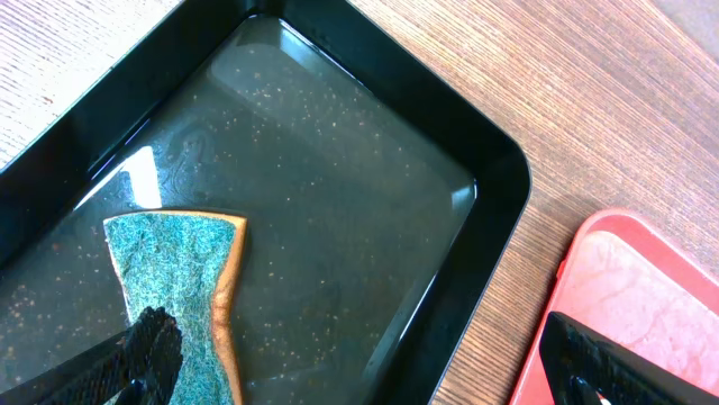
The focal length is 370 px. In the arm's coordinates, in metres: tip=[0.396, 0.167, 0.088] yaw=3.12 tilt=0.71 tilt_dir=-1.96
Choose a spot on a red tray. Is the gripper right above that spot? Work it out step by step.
Red tray: at (633, 288)
Spot straight below the gripper: (302, 304)
Error right in the image ≈ 0.235 m
Error up in the image ≈ 0.007 m
Image right, in the arm's axes = (cos(yaw), sin(yaw)) = (cos(3.12), sin(3.12)) = (-1.000, 0.022)
Image up, in the arm's axes = (-sin(yaw), cos(yaw)) = (-0.022, -1.000)
Move = error right × image right + error up × image up = 0.235 × (-1.000, 0.022) + 0.007 × (-0.022, -1.000) = (-0.235, -0.002) m
Target = tip + move = (0.396, 0.167) + (-0.235, -0.002) = (0.161, 0.165) m
Length of the move = √((-0.235)² + (-0.002)²) = 0.235 m
Lined up (within 0.02 m)? 0.235 ≥ 0.02, so no
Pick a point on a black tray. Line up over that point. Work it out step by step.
Black tray: at (53, 176)
Spot straight below the gripper: (302, 304)
Error right in the image ≈ -0.105 m
Error up in the image ≈ 0.053 m
Image right, in the arm's axes = (cos(yaw), sin(yaw)) = (cos(3.12), sin(3.12)) = (-1.000, 0.022)
Image up, in the arm's axes = (-sin(yaw), cos(yaw)) = (-0.022, -1.000)
Move = error right × image right + error up × image up = -0.105 × (-1.000, 0.022) + 0.053 × (-0.022, -1.000) = (0.104, -0.055) m
Target = tip + move = (0.396, 0.167) + (0.104, -0.055) = (0.500, 0.112) m
Length of the move = √(0.104² + (-0.055)²) = 0.118 m
Lined up before moving (within 0.02 m)? 0.118 ≥ 0.02, so no
